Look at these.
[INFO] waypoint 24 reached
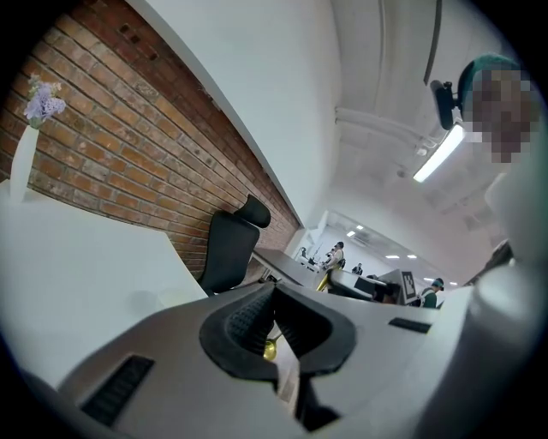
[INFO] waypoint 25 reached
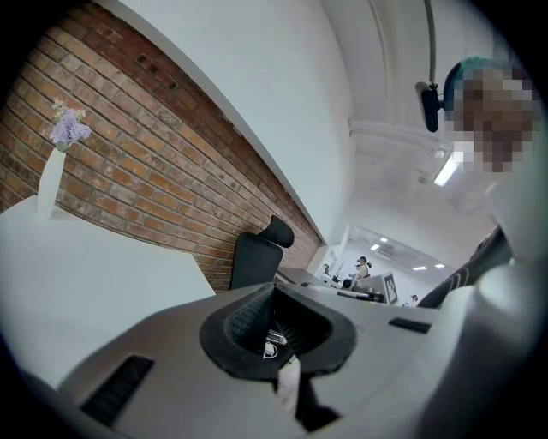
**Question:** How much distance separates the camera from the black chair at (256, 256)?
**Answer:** 0.89 m

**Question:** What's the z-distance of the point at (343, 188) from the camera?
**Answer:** 2.08 m

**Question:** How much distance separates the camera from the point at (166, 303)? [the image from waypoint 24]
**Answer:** 0.26 m

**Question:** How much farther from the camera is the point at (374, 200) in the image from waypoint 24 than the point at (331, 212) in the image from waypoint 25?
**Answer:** 0.65 m

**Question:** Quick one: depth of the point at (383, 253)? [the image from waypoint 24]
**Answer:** 4.21 m

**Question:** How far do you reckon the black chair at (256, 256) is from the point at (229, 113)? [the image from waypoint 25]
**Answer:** 0.85 m

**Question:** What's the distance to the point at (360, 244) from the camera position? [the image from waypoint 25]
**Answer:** 4.96 m

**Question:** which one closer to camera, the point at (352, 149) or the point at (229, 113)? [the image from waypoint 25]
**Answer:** the point at (229, 113)

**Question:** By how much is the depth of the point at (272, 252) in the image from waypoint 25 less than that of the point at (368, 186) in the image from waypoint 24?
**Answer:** 1.70 m

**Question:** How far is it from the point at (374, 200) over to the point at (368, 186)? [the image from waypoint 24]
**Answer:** 0.39 m

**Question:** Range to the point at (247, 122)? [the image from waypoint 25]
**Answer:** 0.49 m

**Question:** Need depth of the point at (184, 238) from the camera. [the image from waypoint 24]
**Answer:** 0.72 m

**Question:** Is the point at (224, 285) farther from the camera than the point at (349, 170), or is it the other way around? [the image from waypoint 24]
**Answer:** the point at (349, 170)

